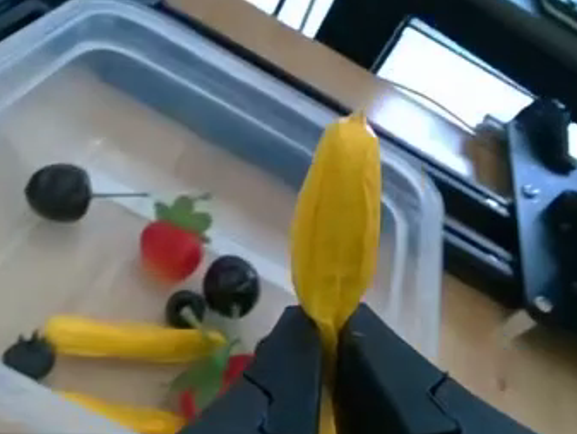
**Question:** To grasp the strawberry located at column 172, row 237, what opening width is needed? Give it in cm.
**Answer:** 2.5 cm.

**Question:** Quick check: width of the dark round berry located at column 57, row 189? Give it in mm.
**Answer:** 26 mm.

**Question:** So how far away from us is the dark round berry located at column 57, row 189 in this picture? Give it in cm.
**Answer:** 22.6 cm.

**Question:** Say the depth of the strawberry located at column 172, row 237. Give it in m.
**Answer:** 0.233 m.

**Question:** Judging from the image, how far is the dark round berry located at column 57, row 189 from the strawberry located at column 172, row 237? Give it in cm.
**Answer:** 5.0 cm.

